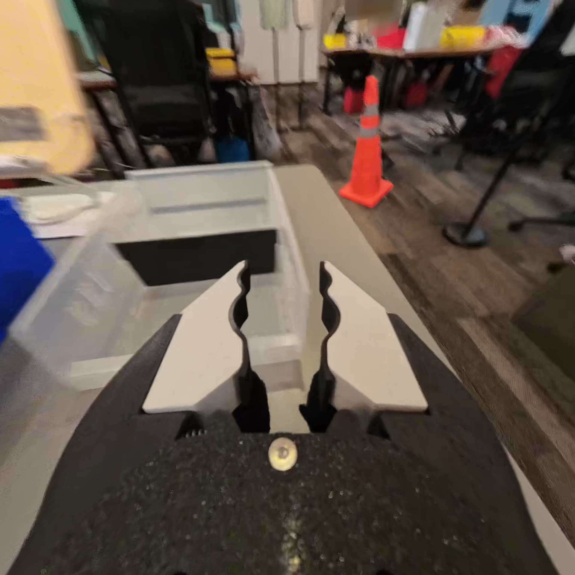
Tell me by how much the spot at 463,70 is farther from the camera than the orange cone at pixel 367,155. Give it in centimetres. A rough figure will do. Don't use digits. Two hundred twenty-nine centimetres.
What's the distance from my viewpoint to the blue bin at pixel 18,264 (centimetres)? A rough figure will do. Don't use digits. Thirty-one centimetres.
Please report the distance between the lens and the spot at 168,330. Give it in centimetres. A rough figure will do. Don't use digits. Nine centimetres.
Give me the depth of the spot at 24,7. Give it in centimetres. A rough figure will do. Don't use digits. Twenty-nine centimetres.
